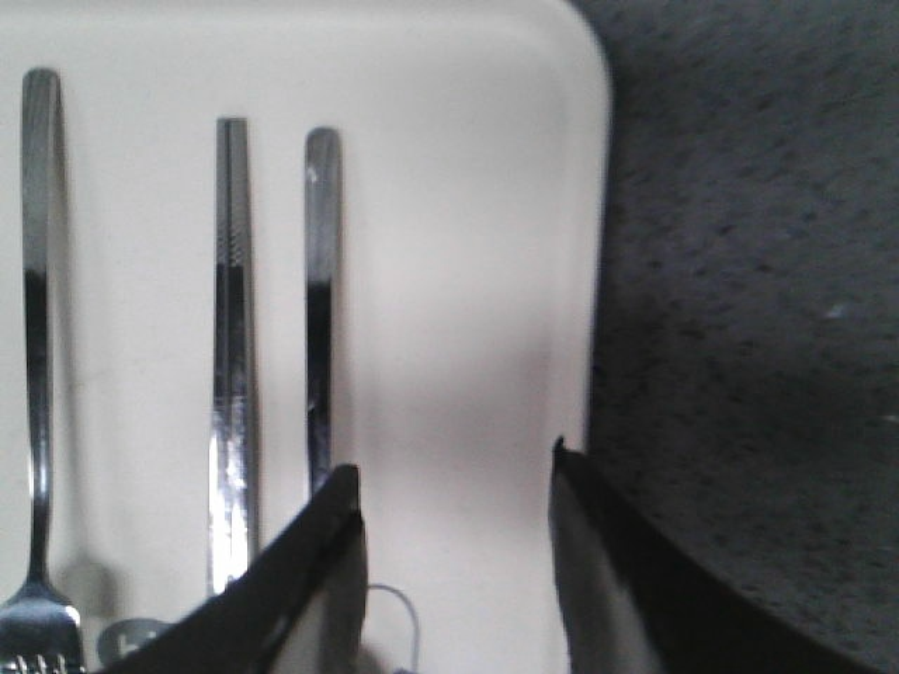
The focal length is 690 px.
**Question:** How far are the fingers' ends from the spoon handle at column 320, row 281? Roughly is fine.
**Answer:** 9 cm

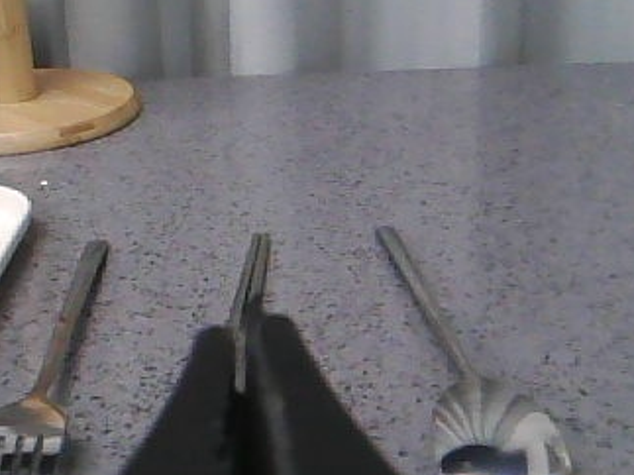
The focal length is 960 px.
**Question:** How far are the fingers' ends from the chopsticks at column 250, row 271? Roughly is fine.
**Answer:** 27 cm

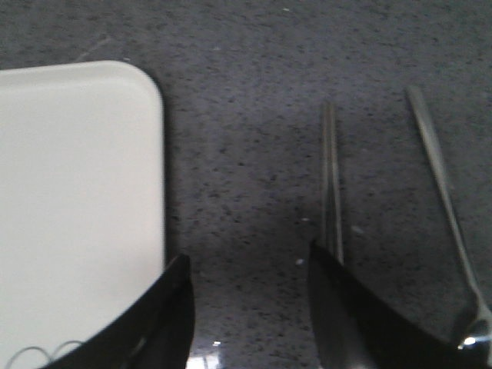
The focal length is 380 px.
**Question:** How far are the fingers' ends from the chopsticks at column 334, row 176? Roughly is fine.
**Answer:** 13 cm

